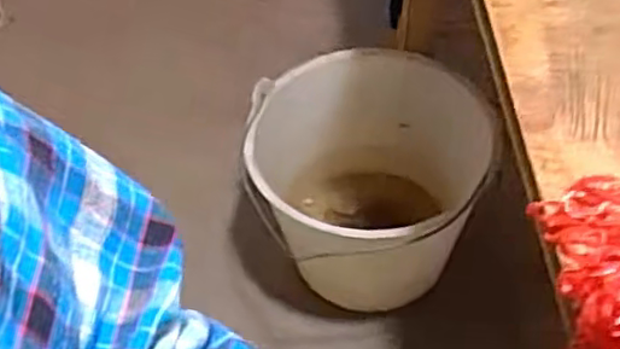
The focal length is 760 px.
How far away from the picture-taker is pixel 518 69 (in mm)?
494

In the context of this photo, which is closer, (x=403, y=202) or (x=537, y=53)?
(x=537, y=53)

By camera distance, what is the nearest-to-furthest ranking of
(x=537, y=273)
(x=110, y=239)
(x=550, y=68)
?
1. (x=110, y=239)
2. (x=550, y=68)
3. (x=537, y=273)

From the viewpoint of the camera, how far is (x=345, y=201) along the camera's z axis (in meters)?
1.159

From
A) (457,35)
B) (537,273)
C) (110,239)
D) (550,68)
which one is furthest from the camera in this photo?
(457,35)

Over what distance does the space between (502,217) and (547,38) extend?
0.535m

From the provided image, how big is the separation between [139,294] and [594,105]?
1.037 ft

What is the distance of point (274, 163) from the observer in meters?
1.217

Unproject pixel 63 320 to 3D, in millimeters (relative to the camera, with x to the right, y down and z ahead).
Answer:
(-72, 43, 223)

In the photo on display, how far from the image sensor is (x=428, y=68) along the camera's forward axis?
103.4 centimetres

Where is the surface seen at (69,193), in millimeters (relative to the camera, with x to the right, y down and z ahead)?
(-83, 7, 262)

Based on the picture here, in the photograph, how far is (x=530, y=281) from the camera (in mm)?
1018

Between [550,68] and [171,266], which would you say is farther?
[550,68]

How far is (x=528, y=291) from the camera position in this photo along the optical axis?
1.020 meters

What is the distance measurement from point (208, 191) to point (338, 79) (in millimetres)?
273

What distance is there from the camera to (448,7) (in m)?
1.091

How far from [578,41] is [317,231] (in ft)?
1.353

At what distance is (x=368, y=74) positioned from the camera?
1.088 metres

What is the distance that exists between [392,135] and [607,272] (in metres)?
0.791

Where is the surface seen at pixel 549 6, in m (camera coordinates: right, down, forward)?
(0.168, -0.117, 0.533)

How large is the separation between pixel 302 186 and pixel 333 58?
0.223 metres

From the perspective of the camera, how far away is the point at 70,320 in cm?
22.9

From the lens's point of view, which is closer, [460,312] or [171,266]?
[171,266]
